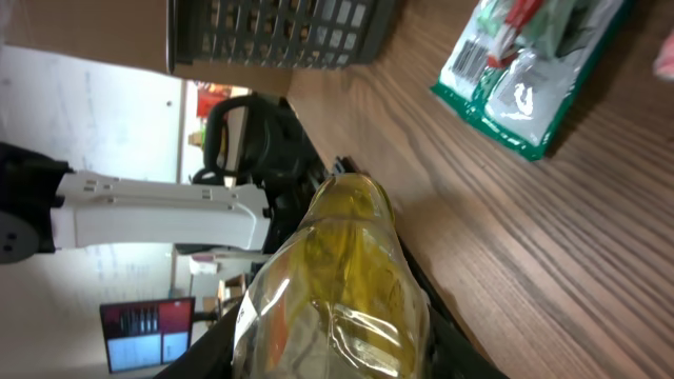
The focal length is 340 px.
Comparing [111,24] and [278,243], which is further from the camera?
[111,24]

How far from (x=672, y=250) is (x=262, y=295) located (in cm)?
24.5

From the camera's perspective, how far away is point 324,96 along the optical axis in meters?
0.675

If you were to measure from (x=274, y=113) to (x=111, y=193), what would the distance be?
5.531 ft

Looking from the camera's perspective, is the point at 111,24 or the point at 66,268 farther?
the point at 66,268

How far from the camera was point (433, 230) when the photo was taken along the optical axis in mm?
381

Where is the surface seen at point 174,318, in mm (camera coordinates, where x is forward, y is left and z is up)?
(1397, 656, -534)

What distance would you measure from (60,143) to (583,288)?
2.922m

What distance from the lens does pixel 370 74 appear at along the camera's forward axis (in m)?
0.520

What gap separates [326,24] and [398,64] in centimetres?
10.7

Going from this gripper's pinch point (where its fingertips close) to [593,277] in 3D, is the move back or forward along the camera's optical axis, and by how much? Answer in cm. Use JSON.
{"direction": "forward", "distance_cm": 13.9}

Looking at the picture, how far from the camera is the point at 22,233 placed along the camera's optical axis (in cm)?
26.8

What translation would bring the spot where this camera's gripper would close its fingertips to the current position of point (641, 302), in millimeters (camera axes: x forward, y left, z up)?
(115, -191, -36)

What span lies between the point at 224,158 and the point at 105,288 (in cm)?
169.3

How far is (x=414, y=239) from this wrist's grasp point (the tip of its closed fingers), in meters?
0.330

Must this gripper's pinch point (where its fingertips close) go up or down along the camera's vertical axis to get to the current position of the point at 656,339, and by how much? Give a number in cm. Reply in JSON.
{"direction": "down", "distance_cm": 5.5}

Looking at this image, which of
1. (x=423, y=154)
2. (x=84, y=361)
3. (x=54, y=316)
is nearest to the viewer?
(x=423, y=154)

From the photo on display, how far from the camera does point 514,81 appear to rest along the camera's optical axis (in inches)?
10.96

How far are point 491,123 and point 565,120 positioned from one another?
0.184 ft

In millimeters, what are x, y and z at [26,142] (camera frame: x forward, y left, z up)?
(2237, 2030, 306)

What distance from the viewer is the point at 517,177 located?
0.289 m

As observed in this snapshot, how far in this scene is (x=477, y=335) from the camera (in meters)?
0.320

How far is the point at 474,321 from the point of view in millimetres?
325

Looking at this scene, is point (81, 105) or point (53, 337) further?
point (53, 337)

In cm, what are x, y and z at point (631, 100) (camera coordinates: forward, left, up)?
(21.8, -19.2, 5.7)

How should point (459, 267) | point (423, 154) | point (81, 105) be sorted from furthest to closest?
point (81, 105) > point (423, 154) > point (459, 267)

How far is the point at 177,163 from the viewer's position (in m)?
2.639
